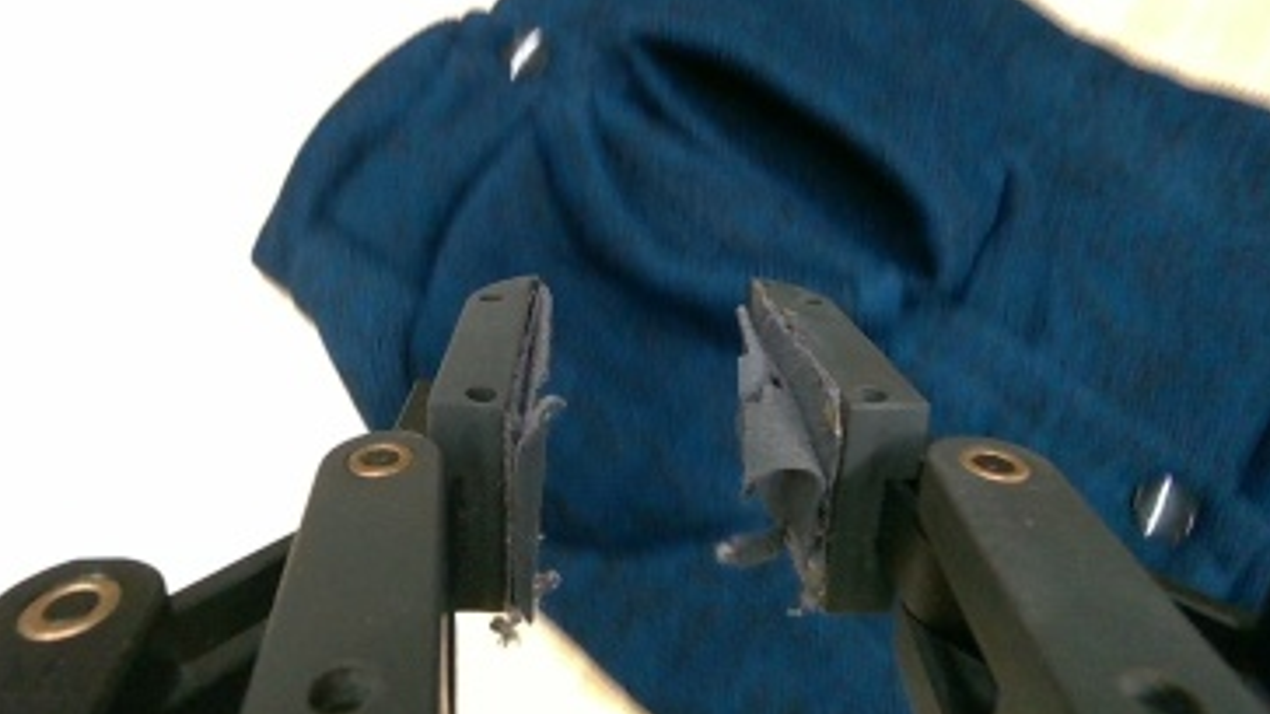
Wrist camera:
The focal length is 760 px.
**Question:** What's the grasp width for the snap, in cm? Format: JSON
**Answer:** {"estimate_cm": 1.4}

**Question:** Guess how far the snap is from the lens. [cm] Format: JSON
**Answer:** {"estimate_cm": 16.2}

